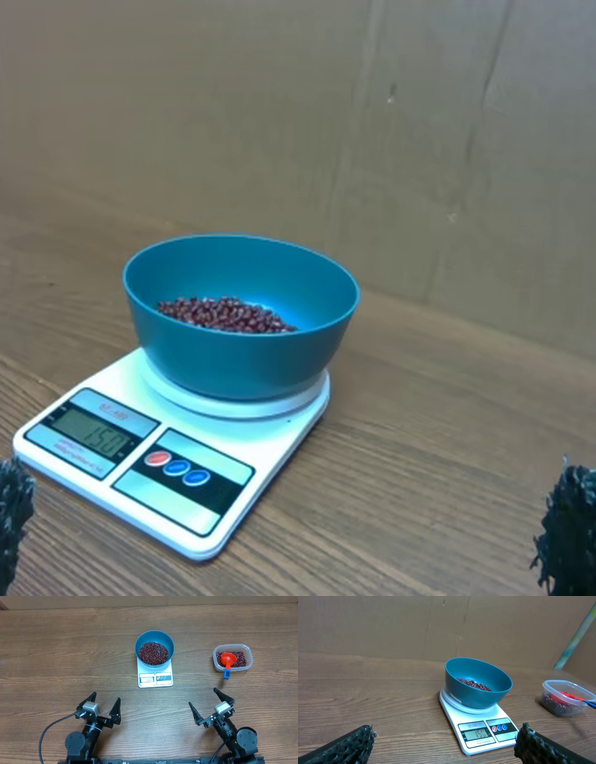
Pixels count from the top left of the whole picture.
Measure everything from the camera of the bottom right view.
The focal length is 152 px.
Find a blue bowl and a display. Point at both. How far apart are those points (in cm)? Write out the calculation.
Blue bowl: at (474, 696), depth ≈ 31.5 cm
Display: at (479, 733), depth ≈ 31.8 cm
Offset across the image ≈ 7.7 cm
Depth offset = 31.8 − 31.5 = 0.3 cm
Total distance = √(offset across the image² + depth offset²) = √(7.7² + 0.3²) = 7.7 cm
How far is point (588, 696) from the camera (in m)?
0.49
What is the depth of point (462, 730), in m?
0.31
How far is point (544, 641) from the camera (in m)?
0.80
